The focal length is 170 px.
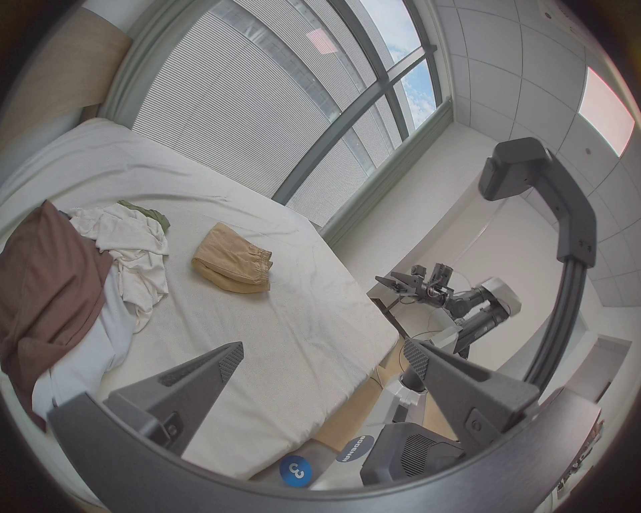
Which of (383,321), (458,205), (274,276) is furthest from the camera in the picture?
(458,205)

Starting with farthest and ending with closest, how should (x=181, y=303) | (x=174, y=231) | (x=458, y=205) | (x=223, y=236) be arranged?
(x=458, y=205) → (x=223, y=236) → (x=174, y=231) → (x=181, y=303)

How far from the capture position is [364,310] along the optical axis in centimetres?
102.2

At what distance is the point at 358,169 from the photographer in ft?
5.858

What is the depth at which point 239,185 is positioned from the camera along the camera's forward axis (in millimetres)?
1152

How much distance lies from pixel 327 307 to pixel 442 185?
7.187ft

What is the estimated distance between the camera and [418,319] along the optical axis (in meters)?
2.247

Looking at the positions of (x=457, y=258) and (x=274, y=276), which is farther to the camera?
(x=457, y=258)

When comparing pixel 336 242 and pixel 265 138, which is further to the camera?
pixel 336 242

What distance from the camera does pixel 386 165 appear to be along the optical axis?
5.968ft

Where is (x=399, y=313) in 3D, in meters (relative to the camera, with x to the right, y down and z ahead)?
(1.203, 0.848, 2.393)

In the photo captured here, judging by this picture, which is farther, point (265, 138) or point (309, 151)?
point (309, 151)

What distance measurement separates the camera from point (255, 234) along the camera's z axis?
2.566ft

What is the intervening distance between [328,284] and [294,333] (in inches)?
18.59

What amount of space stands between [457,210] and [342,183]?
1.728m

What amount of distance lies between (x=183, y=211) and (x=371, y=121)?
1795mm

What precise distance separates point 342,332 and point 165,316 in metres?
0.614

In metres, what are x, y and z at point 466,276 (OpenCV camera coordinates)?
(2.233, 0.297, 2.124)

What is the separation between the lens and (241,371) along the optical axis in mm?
304

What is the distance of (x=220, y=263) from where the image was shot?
439 mm

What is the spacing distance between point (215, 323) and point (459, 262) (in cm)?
302.0

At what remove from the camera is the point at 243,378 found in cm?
29.4

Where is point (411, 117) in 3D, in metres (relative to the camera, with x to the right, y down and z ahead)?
(1.141, -1.737, 1.619)
